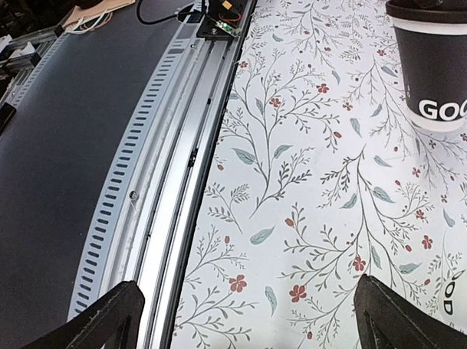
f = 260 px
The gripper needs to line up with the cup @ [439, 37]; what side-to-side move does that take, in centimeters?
13.9cm to the right.
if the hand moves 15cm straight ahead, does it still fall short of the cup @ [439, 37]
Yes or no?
No.
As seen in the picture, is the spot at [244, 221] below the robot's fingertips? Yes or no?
No.
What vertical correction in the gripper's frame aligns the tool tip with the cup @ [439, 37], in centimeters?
11.2cm up.
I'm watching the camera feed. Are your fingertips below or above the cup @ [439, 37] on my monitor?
Below.
